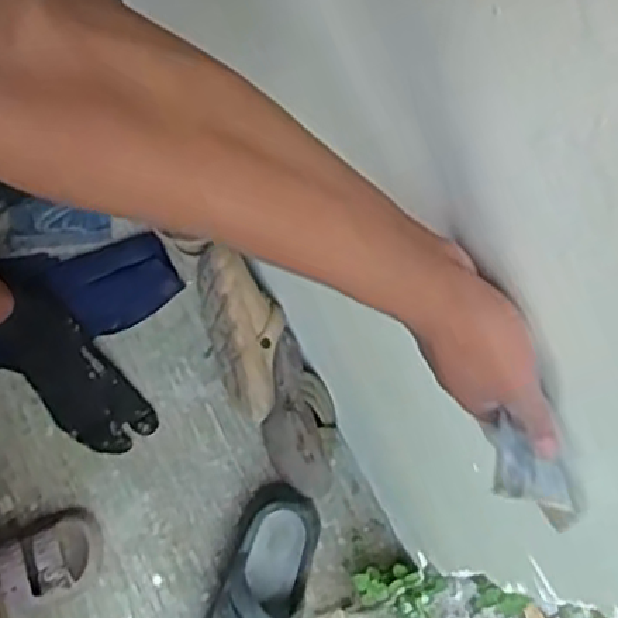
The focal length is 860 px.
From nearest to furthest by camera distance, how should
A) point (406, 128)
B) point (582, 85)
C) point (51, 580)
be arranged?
point (582, 85)
point (406, 128)
point (51, 580)

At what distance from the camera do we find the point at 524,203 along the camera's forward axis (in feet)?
1.188

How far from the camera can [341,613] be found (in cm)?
105.3

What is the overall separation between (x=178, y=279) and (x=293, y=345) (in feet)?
0.620

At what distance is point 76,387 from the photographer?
42.06 inches

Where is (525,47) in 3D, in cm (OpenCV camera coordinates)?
(7.8, -9.4, 30.6)

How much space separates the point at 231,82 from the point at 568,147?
0.135m

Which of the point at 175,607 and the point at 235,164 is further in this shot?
the point at 175,607

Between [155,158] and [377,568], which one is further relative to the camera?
[377,568]

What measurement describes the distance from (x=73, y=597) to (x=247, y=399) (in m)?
0.317

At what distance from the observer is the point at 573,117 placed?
11.81 inches

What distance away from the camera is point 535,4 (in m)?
0.290

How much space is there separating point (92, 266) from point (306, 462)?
14.84 inches

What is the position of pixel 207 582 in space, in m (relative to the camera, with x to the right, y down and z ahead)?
(-0.123, 0.332, 1.051)

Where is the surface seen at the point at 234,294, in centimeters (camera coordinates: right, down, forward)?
(-9.0, -1.7, 103.3)

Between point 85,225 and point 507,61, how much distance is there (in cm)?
89.0

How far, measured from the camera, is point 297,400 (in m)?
1.043

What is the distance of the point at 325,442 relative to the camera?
3.418 feet

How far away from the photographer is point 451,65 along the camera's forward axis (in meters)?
0.365

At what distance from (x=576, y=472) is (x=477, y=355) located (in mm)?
105

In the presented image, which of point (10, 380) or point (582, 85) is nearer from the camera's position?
point (582, 85)

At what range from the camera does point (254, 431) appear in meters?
1.103

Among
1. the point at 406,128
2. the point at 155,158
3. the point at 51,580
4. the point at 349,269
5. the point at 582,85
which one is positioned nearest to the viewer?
the point at 582,85
